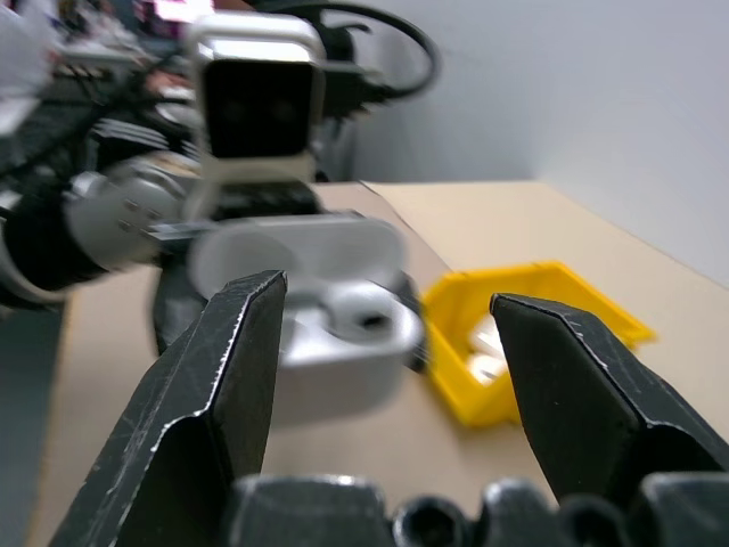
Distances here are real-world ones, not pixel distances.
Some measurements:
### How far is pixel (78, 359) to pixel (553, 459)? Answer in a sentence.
Taking depth into account, pixel (78, 359) and pixel (553, 459) are 364 mm apart.

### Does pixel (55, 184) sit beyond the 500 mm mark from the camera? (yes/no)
no

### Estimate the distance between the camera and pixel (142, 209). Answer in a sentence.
From where the picture was taken, pixel (142, 209) is about 230 mm away.

